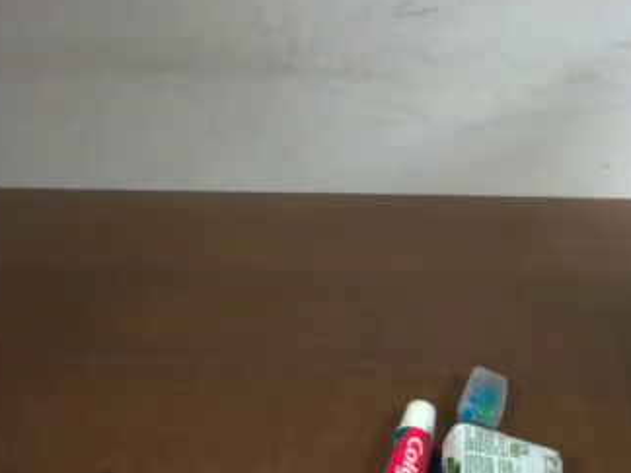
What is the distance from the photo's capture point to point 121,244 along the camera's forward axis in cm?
57.2

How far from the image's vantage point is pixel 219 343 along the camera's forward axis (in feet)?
1.39

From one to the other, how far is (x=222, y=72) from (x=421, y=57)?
0.590ft

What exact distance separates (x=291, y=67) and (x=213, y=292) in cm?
22.7

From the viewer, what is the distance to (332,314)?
0.44 meters

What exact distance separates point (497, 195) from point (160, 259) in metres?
0.31

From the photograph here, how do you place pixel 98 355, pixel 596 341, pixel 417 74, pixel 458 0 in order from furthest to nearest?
pixel 417 74, pixel 458 0, pixel 98 355, pixel 596 341

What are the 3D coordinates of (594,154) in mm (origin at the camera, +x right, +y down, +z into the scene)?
(264, -79, 569)

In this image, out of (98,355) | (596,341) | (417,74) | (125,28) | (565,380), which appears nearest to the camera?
(565,380)

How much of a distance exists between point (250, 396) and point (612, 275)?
28.6 cm

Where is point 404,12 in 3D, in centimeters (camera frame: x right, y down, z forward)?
(7.7, -19.1, 54.8)

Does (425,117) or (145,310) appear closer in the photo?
(145,310)

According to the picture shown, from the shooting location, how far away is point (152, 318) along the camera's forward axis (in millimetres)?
462

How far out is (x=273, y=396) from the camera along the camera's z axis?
0.37 metres

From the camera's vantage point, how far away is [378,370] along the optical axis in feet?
1.26

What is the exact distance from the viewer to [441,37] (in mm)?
551

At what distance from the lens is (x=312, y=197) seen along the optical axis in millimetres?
633

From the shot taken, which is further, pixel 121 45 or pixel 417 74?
pixel 121 45

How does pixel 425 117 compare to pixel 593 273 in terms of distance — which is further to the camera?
pixel 425 117

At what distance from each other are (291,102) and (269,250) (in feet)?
0.49

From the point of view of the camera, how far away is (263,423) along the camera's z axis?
1.157ft

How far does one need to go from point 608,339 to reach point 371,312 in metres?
0.16

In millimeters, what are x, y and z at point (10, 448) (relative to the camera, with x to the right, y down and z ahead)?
(-156, 112, 358)
